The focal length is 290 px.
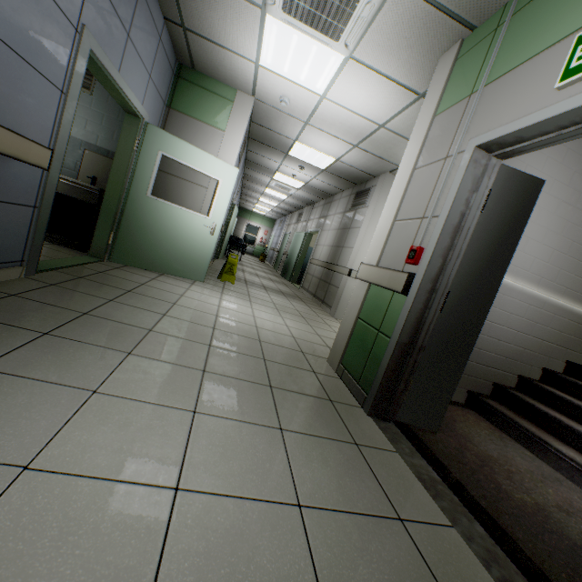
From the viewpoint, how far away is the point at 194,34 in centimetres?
383

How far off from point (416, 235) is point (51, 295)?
10.1 feet

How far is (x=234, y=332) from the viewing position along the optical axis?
312 centimetres

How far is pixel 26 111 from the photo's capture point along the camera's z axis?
2119 mm

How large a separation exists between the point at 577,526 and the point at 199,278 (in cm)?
497

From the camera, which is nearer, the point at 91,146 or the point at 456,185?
the point at 456,185

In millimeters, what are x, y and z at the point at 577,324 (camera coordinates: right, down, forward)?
(3495, 404, 3545)

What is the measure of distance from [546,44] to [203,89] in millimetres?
4665

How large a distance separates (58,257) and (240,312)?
235 cm

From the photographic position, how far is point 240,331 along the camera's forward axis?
322 cm

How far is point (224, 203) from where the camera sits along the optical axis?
4.93m

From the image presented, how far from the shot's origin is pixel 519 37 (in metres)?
1.96

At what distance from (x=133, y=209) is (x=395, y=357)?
4.04 m

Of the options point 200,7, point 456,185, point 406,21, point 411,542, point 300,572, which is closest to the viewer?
point 300,572

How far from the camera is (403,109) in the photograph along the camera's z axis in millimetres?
3900

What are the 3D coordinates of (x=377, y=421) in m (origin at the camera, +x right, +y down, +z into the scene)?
(0.66, 0.99, 2.21)

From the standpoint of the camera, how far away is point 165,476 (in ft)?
3.69

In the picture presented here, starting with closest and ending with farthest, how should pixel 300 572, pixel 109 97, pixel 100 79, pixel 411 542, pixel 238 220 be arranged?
1. pixel 300 572
2. pixel 411 542
3. pixel 100 79
4. pixel 109 97
5. pixel 238 220

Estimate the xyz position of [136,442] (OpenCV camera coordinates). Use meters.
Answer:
(-0.66, 0.65, 1.24)

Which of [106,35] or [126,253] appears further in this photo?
[126,253]

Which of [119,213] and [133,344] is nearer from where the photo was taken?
[133,344]

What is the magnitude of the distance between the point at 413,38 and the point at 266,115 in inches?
127

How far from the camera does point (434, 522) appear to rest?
1.38m
